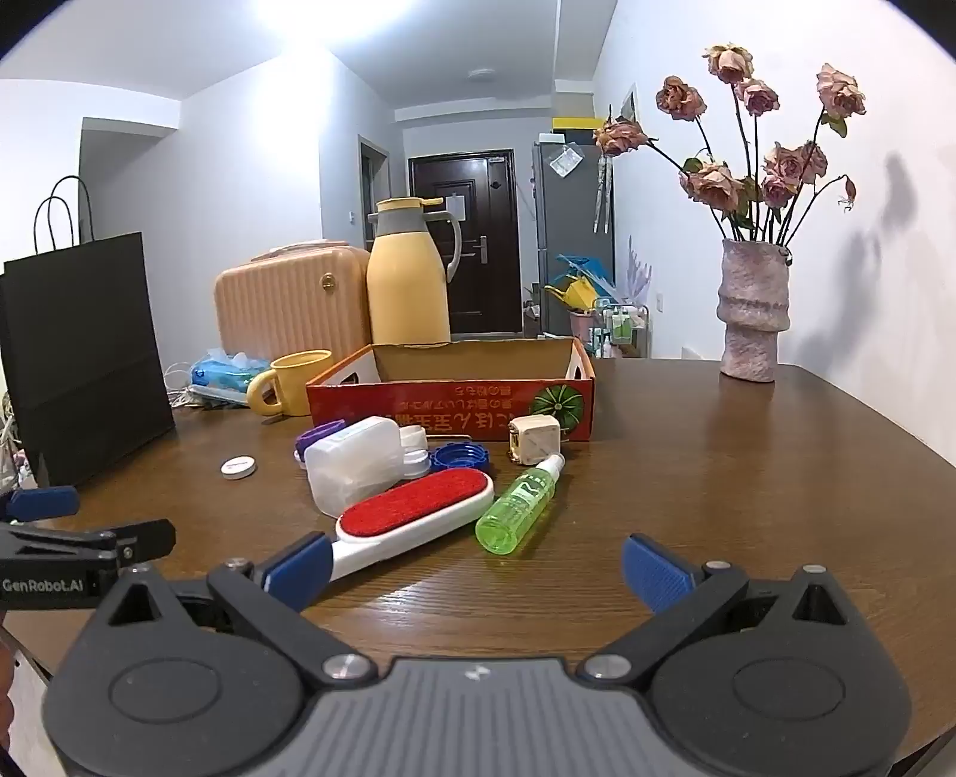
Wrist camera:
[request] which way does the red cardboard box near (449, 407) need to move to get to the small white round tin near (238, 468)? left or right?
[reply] left
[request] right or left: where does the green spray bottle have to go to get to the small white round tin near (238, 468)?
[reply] left
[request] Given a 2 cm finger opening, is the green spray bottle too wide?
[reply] yes
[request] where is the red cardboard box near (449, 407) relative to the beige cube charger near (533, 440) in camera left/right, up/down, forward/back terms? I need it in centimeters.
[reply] 8.5 cm left, 3.4 cm up and 5.3 cm forward
